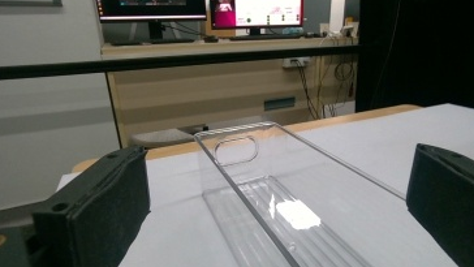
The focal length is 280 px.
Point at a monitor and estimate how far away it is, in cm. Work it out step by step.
Position in the image: (253, 5)
Opposite edges: (210, 9), (302, 9)
Apparent size = 302 - 210 = 92 px
Actual size ≈ 63.1 cm
Depth = focal length × actual size / apparent size = 280 × 63.1 / 92 = 192.0 cm
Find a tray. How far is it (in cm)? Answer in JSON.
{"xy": [263, 167], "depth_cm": 35.6}
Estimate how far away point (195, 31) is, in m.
2.04
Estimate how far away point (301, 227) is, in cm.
26.9
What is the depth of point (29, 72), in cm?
91.6
